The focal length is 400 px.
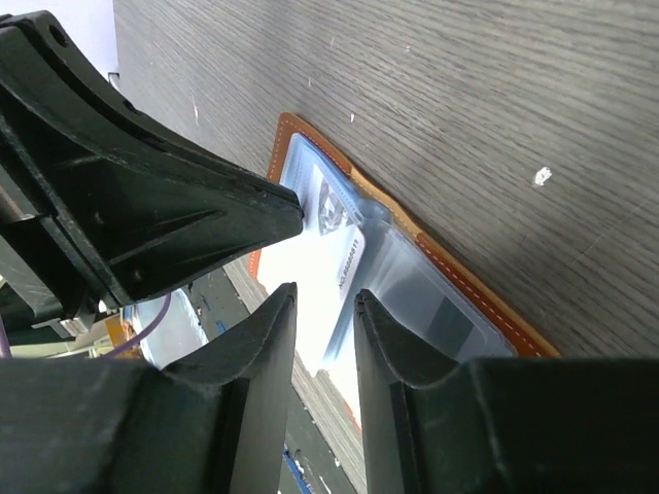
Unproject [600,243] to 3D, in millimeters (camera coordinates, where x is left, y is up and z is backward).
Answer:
(-63, 1, -93)

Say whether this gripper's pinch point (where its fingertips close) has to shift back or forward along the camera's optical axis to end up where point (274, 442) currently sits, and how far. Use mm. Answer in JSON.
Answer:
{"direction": "back", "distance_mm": 55}

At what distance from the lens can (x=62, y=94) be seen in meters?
0.123

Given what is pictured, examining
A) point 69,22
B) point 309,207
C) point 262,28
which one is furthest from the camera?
point 69,22

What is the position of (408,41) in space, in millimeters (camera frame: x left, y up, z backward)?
(-25, 66, -129)

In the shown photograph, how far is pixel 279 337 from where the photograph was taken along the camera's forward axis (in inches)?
3.85

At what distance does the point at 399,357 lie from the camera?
0.081m

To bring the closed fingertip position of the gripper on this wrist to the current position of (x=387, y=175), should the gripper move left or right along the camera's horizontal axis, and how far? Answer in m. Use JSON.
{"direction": "right", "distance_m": 0.024}

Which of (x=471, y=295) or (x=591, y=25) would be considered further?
(x=471, y=295)

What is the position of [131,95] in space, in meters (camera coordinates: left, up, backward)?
(0.249, 0.188, -0.497)

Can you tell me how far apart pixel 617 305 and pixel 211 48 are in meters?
0.266

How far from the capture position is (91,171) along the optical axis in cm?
13.6

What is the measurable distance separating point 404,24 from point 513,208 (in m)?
0.069

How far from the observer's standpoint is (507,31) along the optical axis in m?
0.102

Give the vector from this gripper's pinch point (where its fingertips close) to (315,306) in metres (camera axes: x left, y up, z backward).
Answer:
(0.004, -0.010, -0.039)

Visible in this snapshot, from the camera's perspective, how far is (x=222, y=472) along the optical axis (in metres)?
0.062

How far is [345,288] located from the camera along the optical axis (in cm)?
16.5

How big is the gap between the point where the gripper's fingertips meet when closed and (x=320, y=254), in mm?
31

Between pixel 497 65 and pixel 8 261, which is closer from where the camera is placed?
pixel 497 65

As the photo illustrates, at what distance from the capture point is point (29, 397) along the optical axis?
0.032m

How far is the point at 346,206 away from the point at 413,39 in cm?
6.2

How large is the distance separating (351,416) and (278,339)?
124 mm

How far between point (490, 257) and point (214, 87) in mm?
226

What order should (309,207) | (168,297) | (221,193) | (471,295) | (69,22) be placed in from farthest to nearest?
(69,22) > (168,297) > (309,207) > (221,193) > (471,295)

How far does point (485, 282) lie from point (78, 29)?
653 mm

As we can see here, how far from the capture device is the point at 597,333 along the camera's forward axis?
0.097 m

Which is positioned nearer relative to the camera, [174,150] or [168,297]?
[174,150]
